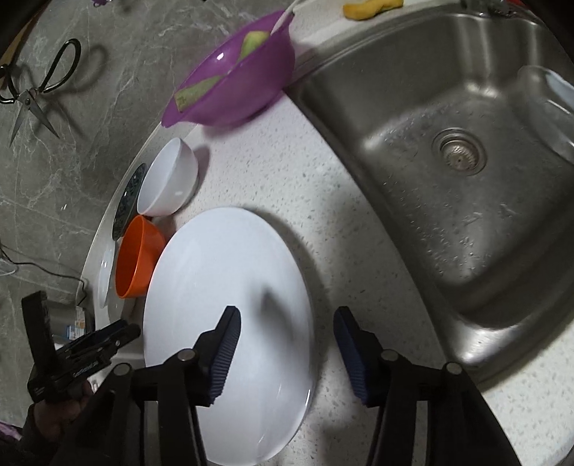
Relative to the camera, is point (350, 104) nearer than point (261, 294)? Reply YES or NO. NO
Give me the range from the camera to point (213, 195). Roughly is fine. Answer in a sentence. From where the picture was taken, point (213, 195) is about 10 in away.
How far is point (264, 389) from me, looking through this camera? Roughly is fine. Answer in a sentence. The estimated depth of point (264, 389) from the camera is 5 in.
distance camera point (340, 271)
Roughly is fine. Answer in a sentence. Relative to the camera, point (340, 271) sits at a depth of 5 in.
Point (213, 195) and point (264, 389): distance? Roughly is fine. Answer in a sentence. The distance separating point (213, 195) and point (264, 389) is roughly 8 in.
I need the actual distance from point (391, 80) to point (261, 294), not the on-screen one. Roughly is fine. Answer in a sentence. The vector from point (391, 80) to point (261, 294) has a length of 16 in.
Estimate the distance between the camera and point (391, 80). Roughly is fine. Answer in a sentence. Relative to the camera, point (391, 80) sits at a depth of 12 in.
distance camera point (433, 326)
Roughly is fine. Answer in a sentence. The picture puts point (433, 326) at a depth of 4 in.
